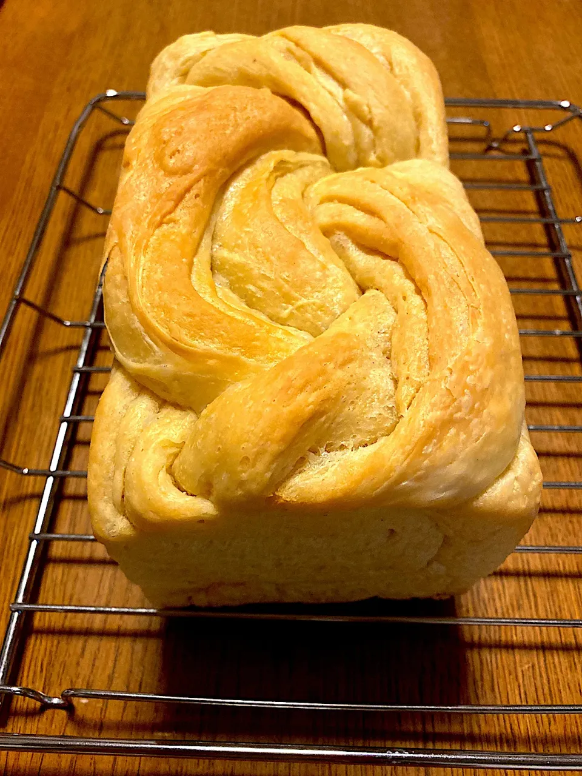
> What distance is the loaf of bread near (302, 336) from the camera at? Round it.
roughly 26 cm
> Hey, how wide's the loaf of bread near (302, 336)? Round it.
roughly 12 cm
